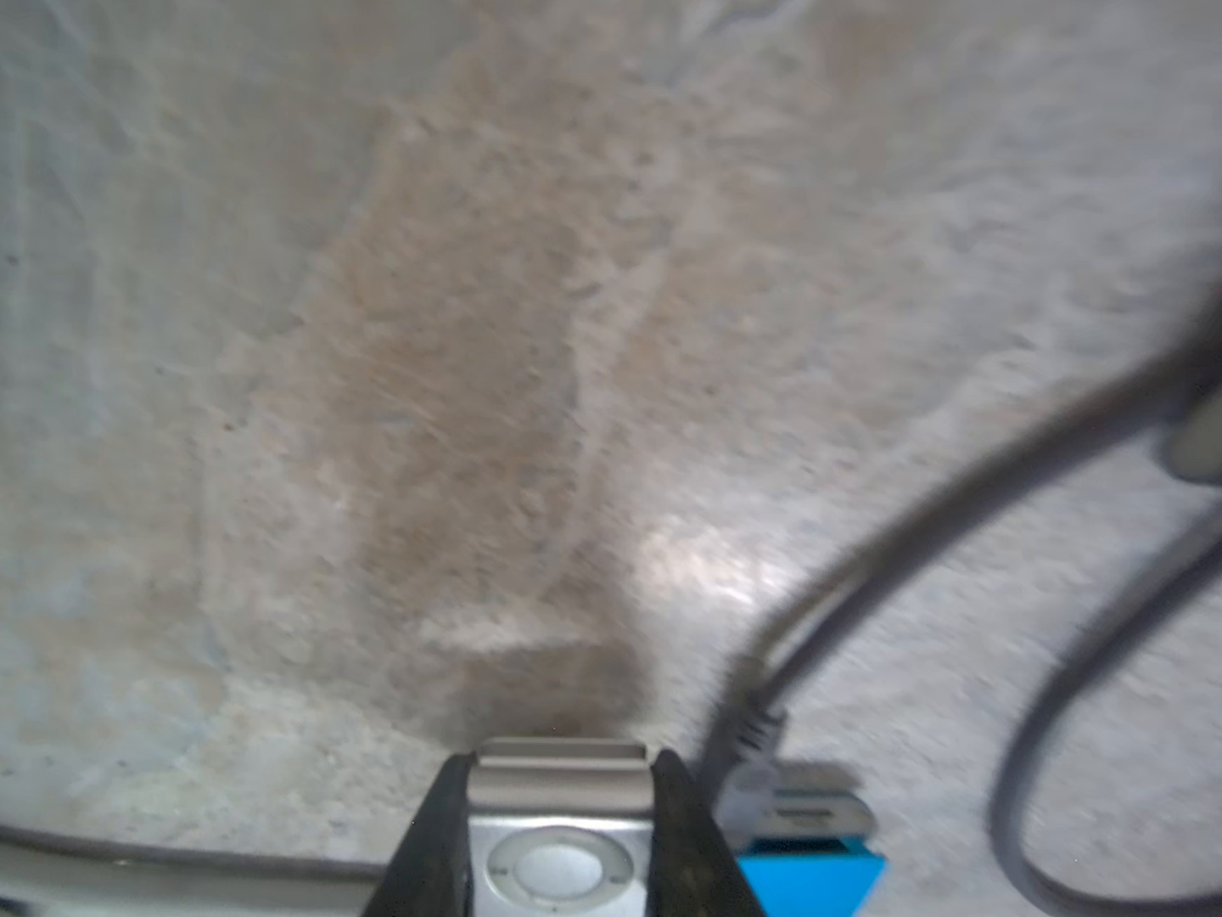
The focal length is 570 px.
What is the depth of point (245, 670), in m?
0.09
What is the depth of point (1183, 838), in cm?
13.3
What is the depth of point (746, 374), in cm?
7.3
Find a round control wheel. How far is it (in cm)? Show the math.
Position in the image: (556, 868)
Endpoints: (486, 869), (632, 869)
Size in the image = 632 - 486 = 146 px
Actual size ≈ 2.0 cm
Depth = focal length · actual size / size in the image = 570 · 2.0 / 146 = 7.8 cm
